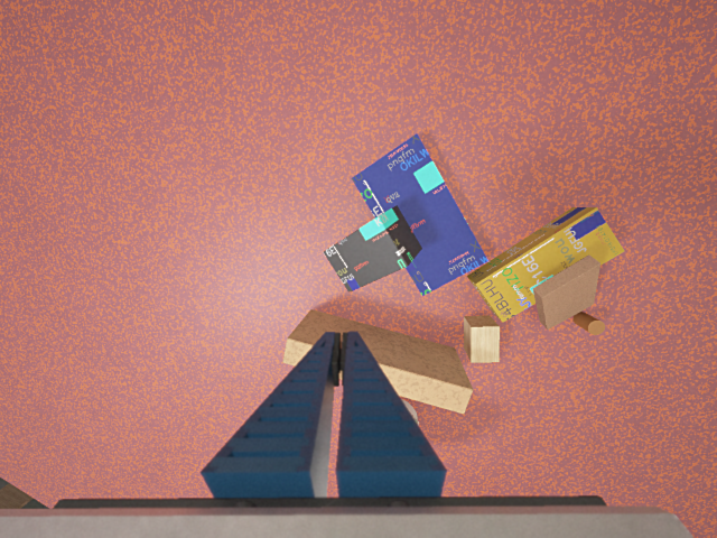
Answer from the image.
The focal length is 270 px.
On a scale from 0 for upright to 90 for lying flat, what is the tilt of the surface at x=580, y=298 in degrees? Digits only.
50
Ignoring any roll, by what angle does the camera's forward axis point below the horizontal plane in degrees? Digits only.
76
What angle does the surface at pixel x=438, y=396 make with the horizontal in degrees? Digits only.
0
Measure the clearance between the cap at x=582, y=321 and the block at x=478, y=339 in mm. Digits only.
81
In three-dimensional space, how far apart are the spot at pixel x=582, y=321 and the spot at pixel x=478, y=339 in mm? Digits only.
102
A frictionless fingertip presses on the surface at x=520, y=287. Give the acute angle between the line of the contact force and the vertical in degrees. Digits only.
0
